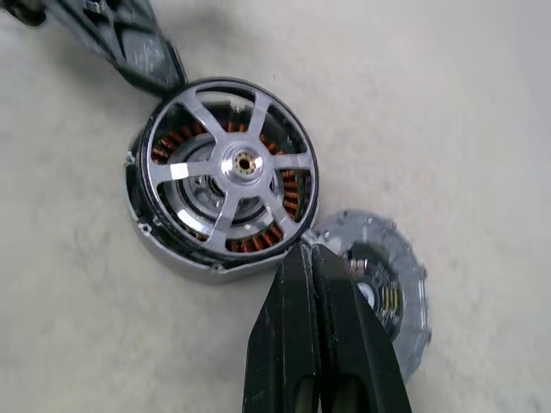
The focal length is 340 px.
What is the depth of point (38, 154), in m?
0.129
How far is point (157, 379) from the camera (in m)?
0.112
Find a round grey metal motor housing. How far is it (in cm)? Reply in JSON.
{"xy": [385, 270], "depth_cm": 13.6}
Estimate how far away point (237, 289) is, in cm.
13.3
